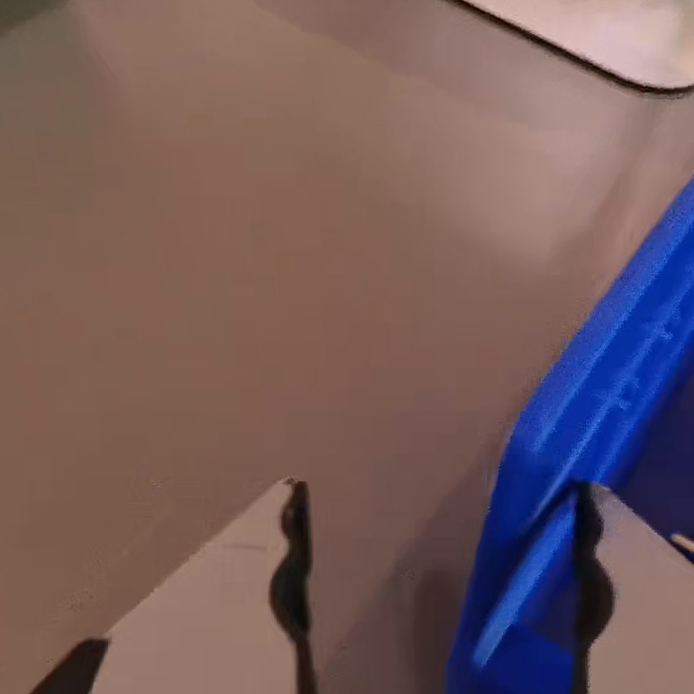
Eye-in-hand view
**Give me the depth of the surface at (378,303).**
~26.9cm.

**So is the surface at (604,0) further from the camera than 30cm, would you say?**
Yes.

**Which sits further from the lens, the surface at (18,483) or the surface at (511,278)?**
The surface at (511,278).

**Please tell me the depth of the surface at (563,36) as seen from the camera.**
~39.9cm.

